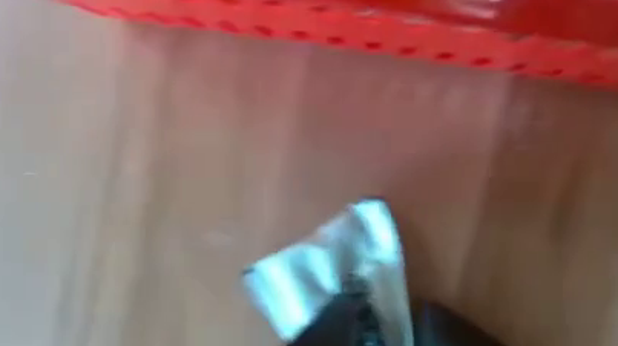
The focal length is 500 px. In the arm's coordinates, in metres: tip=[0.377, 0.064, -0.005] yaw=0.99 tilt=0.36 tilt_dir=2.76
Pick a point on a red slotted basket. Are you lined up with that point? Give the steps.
Red slotted basket: at (466, 20)
Going straight down, the gripper lands at: (391, 324)
Gap right in the picture: about 0.008 m
Gap up in the picture: about 0.044 m
Picture right, in the arm's axes = (cos(yaw), sin(yaw)) = (cos(0.99), sin(0.99)) = (0.549, 0.836)
Picture up, in the arm's axes = (-sin(yaw), cos(yaw)) = (-0.836, 0.549)
Move = gap right * picture right + gap up * picture up = 0.008 * (0.549, 0.836) + 0.044 * (-0.836, 0.549) = (-0.032, 0.031) m
New position = tip + move = (0.377, 0.064) + (-0.032, 0.031) = (0.345, 0.095) m
Length of the move = sqrt((-0.032)^2 + 0.031^2) = 0.045 m
Lined up (within 0.02 m)? 0.045 >= 0.02, so no
